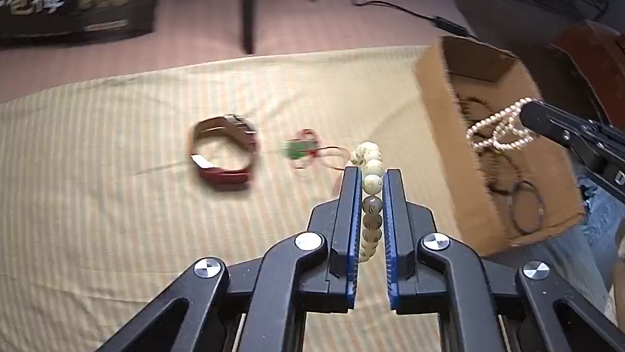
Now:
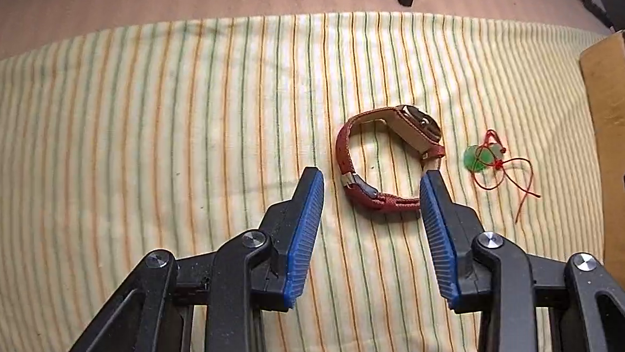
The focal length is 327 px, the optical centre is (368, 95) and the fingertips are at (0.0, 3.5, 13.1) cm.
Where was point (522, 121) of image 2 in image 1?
[342, 121]
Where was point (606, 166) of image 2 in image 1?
[443, 149]
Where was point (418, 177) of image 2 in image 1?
[246, 161]
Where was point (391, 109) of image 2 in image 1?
[219, 118]
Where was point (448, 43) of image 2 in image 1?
[275, 74]
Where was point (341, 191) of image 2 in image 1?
[196, 171]
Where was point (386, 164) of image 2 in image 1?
[225, 154]
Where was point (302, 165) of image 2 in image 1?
[170, 156]
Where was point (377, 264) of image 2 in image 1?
[219, 217]
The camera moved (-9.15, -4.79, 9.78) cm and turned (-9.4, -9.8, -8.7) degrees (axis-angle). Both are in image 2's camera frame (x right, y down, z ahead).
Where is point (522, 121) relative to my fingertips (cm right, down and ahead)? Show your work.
In image 1: (342, 121)
Lens distortion: too large to triangulate
Estimated depth ≈ 23.5 cm
Right of the camera ≈ 12.1 cm
Down from the camera ≈ 2.0 cm
From the fingertips = (right, down, depth) − fingertips = (12.1, 2.0, 23.5) − (0.0, 3.5, 13.1) = (12.1, -1.5, 10.4) cm
Between the fingers? no
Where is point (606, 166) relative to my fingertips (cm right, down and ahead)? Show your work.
In image 1: (443, 149)
Lens distortion: too large to triangulate
Estimated depth ≈ 24.5 cm
Right of the camera ≈ 22.8 cm
Down from the camera ≈ 6.8 cm
From the fingertips = (right, down, depth) − fingertips = (22.8, 6.8, 24.5) − (0.0, 3.5, 13.1) = (22.8, 3.3, 11.4) cm
Between the fingers? no
